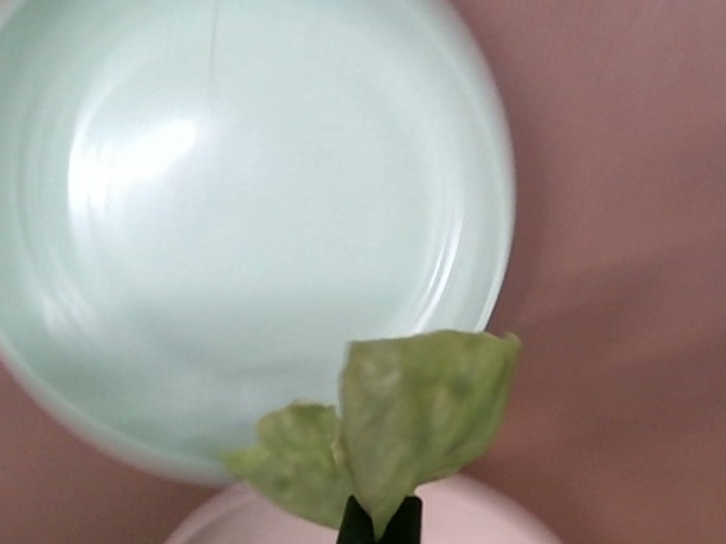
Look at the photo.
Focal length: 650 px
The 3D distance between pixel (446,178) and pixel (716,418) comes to 14 centimetres.
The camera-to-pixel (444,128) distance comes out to 22 centimetres.
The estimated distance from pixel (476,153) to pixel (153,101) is 11 centimetres.
